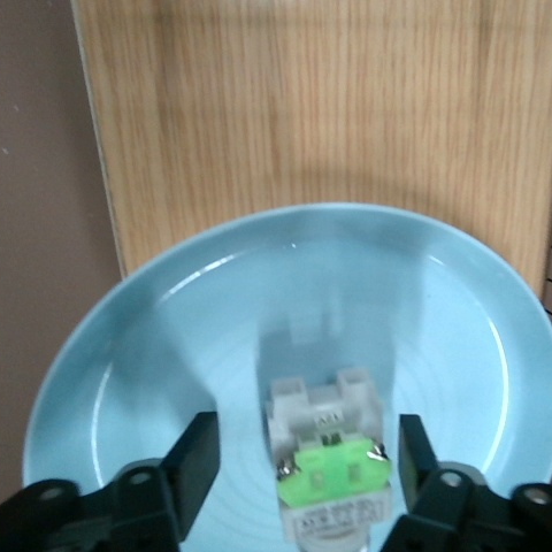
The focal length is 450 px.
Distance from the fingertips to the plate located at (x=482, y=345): 0.076 m.
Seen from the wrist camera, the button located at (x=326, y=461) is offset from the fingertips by 0.007 m to the right.
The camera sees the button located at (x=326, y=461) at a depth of 0.145 m.
